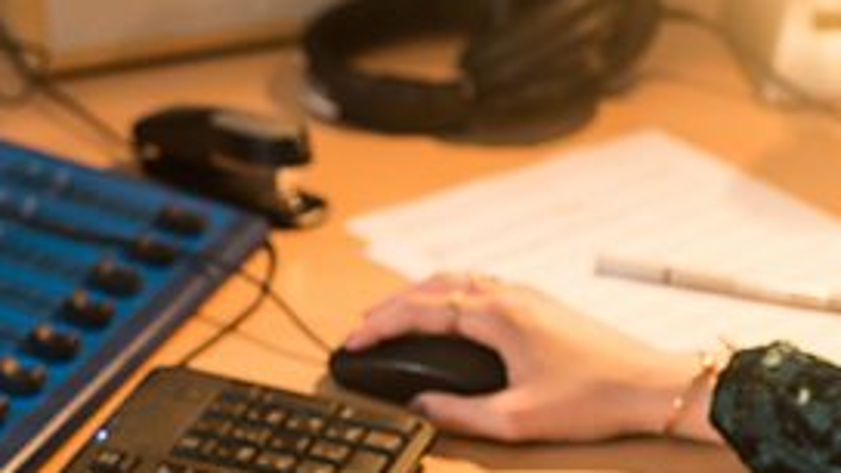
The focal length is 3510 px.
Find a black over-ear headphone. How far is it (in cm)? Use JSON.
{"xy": [505, 54], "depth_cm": 208.3}
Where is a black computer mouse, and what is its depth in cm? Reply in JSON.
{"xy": [418, 369], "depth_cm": 183.1}
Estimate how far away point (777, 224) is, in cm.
196.8
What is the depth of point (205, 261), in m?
1.95
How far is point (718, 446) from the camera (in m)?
1.80
